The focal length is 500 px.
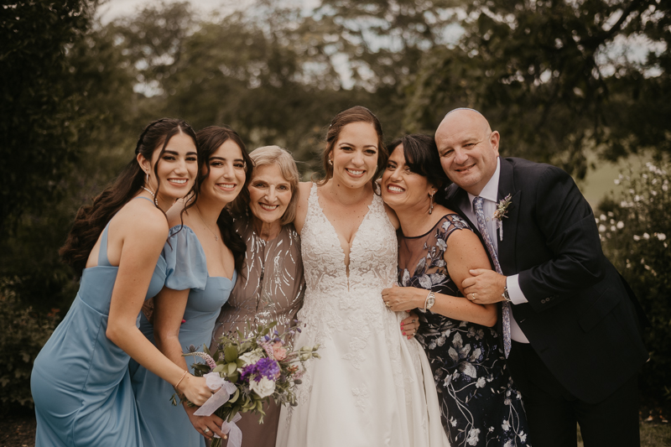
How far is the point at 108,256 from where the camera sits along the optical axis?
2.39 metres

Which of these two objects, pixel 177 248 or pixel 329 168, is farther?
pixel 329 168

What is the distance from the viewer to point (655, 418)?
5.07m

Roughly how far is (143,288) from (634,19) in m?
6.67

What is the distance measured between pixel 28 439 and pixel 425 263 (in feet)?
13.1

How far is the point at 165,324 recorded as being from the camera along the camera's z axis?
106 inches

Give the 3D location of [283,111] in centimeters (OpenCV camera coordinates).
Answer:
(-195, -414, 1852)

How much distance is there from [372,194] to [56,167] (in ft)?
12.6

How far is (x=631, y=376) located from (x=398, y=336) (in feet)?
4.74

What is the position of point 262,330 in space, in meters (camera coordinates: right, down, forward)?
(-0.37, 0.54, 2.54)

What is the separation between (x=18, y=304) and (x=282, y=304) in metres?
4.26

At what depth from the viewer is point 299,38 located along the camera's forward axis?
17938 millimetres

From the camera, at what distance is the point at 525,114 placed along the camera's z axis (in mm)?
7883

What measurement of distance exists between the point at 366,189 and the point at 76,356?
7.15 ft

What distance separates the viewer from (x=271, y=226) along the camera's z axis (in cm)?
355

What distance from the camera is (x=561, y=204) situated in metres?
3.01

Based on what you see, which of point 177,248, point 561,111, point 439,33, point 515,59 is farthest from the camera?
point 439,33

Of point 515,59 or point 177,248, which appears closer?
point 177,248

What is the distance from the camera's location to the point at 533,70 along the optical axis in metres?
7.66

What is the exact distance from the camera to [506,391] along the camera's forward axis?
3.26 m

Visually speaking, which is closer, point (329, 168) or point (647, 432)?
point (329, 168)

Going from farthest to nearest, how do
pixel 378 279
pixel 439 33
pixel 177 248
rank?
pixel 439 33 → pixel 378 279 → pixel 177 248

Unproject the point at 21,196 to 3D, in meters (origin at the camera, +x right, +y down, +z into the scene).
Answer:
(-3.30, -0.28, 5.24)
